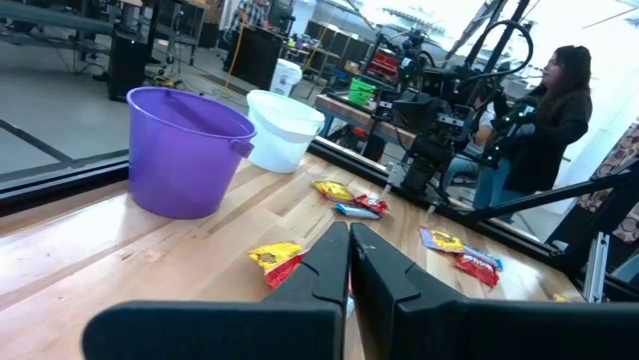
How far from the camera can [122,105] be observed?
2.974m

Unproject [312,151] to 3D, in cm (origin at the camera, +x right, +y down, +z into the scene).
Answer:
(-2.4, -7.7, 79.6)

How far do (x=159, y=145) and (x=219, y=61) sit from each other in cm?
503.9

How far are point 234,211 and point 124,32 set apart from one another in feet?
11.513

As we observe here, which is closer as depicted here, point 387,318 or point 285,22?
point 387,318

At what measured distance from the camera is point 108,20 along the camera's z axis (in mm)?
3282

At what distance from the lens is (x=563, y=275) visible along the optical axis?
676 mm

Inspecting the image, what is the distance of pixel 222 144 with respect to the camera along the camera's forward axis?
1.144 ft

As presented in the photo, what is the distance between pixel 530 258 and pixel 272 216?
585 millimetres

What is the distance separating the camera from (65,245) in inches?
11.28

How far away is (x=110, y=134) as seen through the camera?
2384 mm

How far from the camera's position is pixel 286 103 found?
2.236 ft

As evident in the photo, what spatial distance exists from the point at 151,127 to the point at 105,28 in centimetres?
373.5

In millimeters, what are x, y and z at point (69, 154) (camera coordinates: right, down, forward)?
(-1543, -173, 1957)

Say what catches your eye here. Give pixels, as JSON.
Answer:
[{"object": "person", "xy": [544, 119]}]

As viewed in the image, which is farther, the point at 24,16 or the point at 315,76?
the point at 315,76

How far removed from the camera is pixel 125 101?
3082mm

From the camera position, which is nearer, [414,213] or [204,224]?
[204,224]
